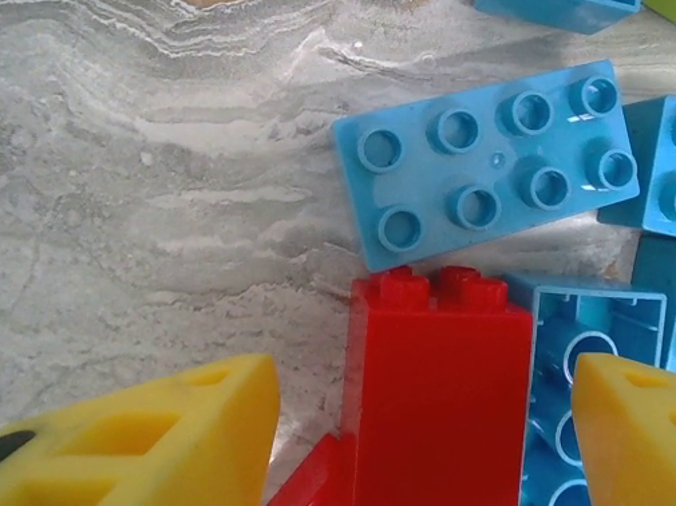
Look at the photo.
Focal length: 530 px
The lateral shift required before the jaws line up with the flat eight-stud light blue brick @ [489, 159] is thirteen millimetres to the right.
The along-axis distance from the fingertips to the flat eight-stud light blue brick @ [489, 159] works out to thirty-three millimetres.
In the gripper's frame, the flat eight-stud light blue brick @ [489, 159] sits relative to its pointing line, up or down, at twenty-nine millimetres up.
